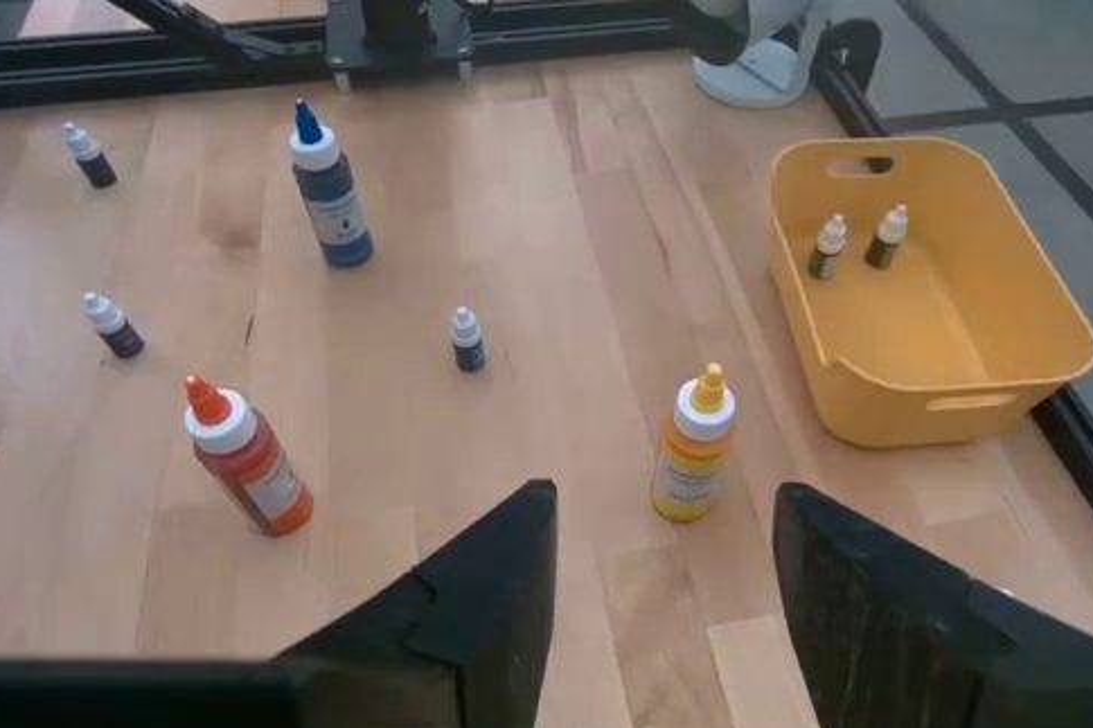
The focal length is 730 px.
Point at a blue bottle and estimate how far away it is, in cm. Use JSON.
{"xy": [318, 161], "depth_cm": 44.5}
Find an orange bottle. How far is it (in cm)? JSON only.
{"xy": [233, 438], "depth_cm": 32.7}
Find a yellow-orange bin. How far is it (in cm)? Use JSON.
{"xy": [945, 339], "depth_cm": 48.5}
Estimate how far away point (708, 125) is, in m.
0.621
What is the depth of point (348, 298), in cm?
49.5
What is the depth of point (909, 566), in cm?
7.6
